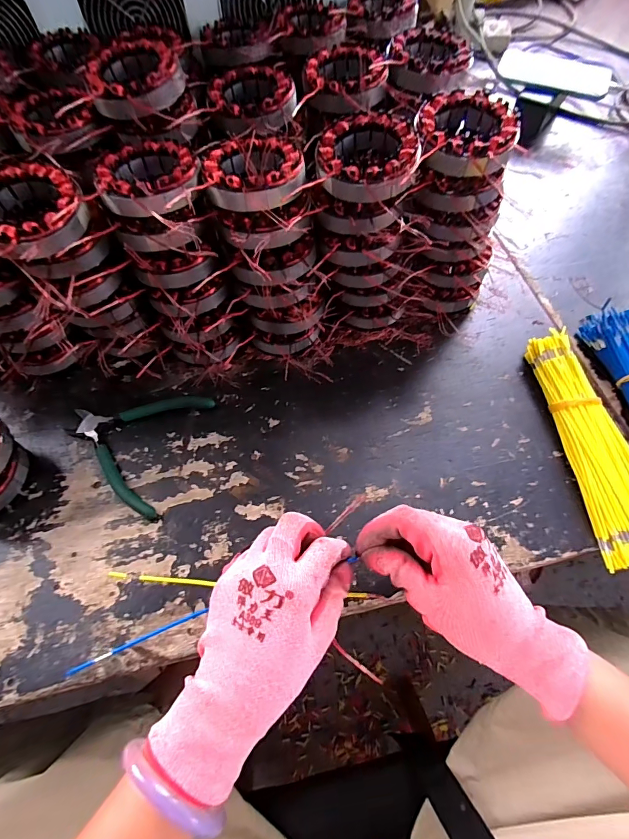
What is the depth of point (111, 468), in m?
0.407
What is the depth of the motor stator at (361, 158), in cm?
35.0
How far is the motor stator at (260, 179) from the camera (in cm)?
34.8
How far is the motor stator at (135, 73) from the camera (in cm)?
37.5
